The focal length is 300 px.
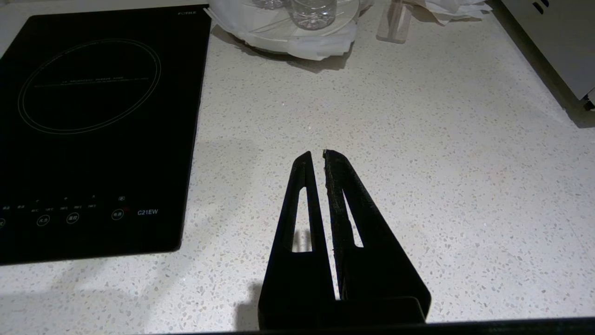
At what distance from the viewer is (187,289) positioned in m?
0.271

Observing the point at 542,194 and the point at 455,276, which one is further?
the point at 542,194

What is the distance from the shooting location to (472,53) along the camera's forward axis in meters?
0.432

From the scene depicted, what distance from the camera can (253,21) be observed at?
1.412ft

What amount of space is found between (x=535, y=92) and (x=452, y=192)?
210 millimetres

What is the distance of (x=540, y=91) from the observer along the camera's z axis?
392mm

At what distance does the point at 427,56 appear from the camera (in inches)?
16.94

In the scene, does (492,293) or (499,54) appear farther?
(499,54)

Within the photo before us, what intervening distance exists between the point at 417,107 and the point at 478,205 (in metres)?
0.141

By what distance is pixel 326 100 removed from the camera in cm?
38.9

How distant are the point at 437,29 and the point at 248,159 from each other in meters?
0.363

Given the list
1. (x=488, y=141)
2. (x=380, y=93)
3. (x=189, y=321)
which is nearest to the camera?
(x=189, y=321)

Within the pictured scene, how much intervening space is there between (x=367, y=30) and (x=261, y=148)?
26.9 centimetres

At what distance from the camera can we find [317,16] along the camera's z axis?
0.411m

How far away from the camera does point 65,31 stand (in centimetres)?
47.7

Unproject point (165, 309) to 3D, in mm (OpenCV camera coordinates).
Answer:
(-118, 125, 263)

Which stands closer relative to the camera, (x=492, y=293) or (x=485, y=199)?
(x=492, y=293)

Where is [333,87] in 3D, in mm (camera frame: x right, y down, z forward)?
(46, -109, 402)

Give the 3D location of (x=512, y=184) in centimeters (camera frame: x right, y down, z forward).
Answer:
(23.2, 1.7, 32.1)

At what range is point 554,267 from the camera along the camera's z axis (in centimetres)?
27.5

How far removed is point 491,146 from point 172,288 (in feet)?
1.227

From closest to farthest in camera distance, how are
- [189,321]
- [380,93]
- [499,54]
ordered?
[189,321]
[380,93]
[499,54]

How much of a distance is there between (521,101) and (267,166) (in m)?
0.337
